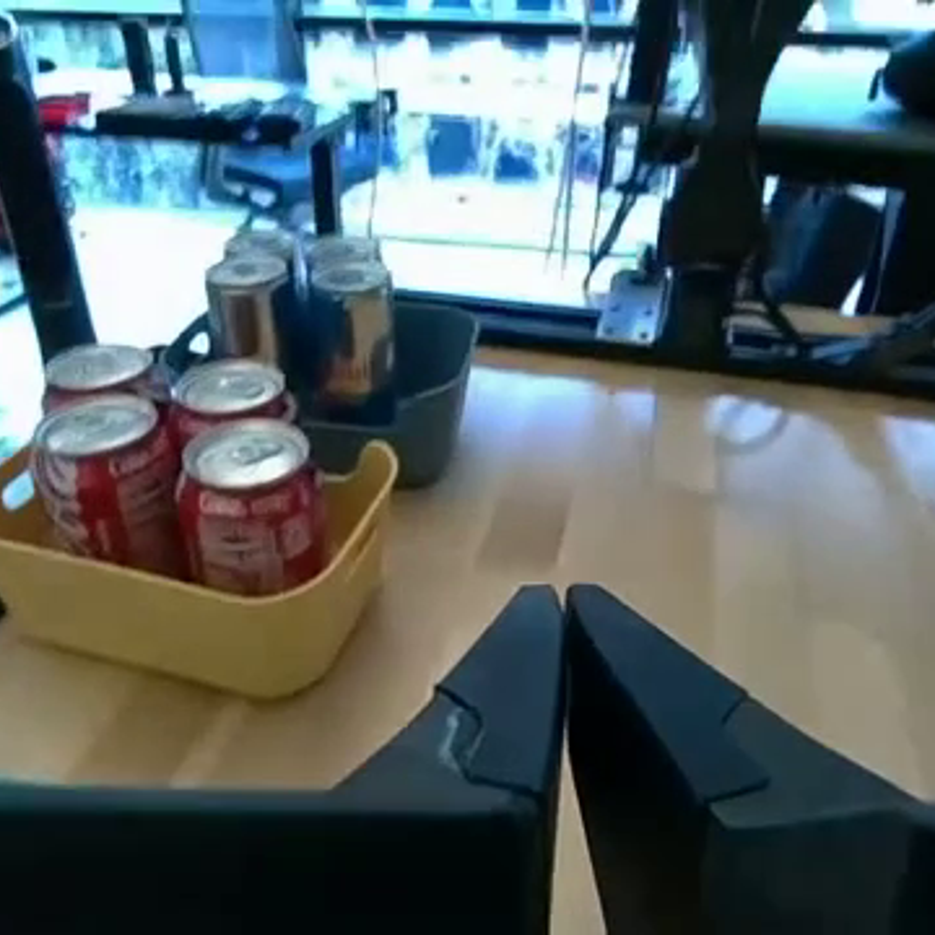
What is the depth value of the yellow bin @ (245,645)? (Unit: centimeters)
38.5 cm

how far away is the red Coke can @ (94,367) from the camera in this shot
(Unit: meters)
0.444 m

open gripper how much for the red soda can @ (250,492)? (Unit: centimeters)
6.2 cm

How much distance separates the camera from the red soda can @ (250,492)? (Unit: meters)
0.356 m

